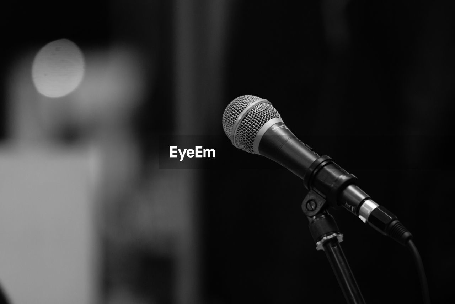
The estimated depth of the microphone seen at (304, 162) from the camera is 59.1 cm.
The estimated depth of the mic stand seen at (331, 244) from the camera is 56.9 cm.
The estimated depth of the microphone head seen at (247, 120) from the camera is 63.4 cm.
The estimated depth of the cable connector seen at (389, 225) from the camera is 53.6 cm.
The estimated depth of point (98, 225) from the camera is 88.1 cm.
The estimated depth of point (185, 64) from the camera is 88.3 cm.
